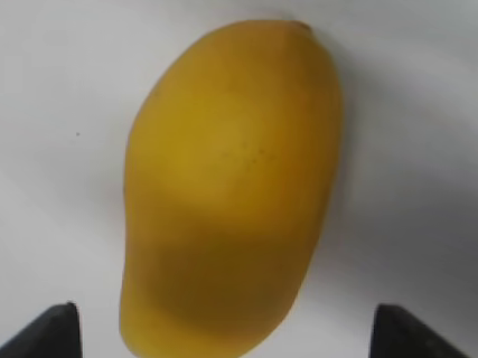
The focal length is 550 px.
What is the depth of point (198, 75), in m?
0.150
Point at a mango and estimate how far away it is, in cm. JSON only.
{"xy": [234, 149], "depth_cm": 14.7}
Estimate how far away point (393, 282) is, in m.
0.204
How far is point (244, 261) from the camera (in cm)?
15.6
